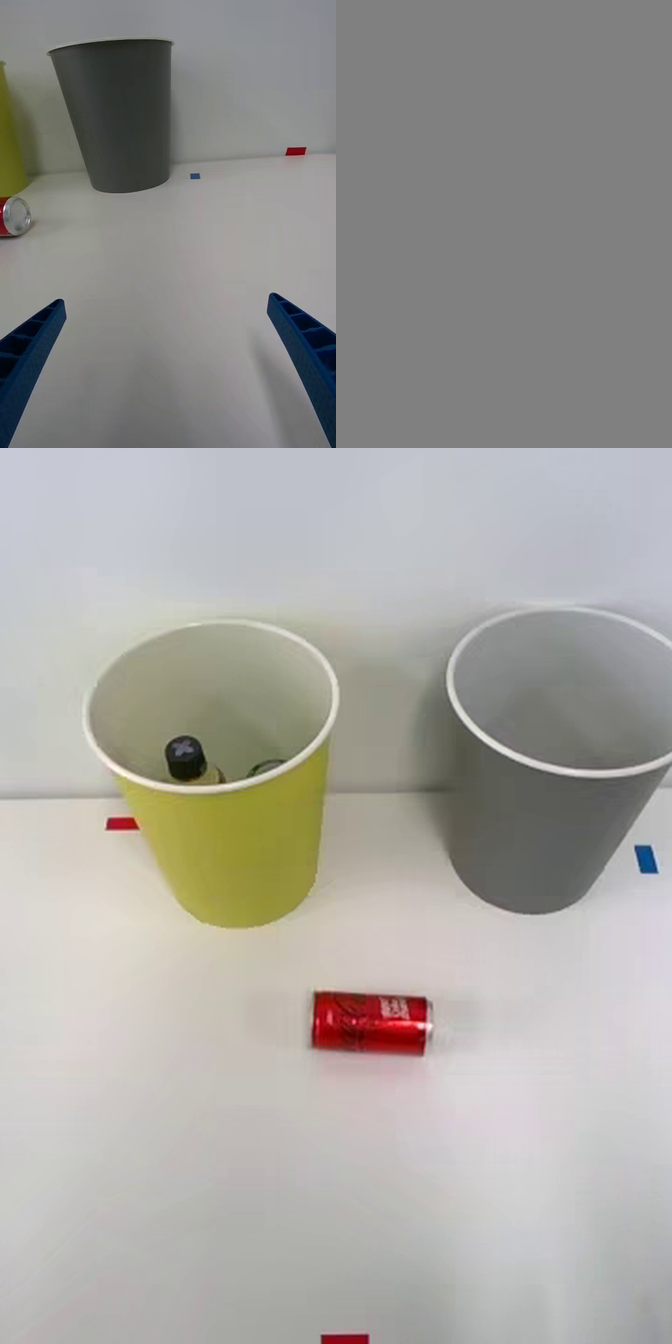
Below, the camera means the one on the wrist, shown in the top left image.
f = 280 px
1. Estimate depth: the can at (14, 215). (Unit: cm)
35.5 cm
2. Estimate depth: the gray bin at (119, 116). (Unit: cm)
42.3 cm
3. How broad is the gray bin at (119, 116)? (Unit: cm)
17.0 cm
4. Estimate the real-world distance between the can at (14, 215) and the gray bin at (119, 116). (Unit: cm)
21.1 cm
